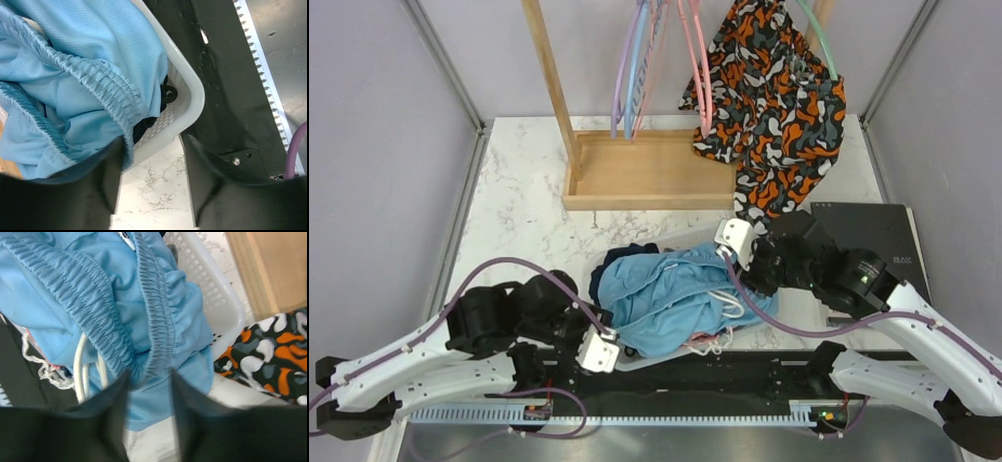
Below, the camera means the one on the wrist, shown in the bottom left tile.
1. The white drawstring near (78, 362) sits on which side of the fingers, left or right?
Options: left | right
left
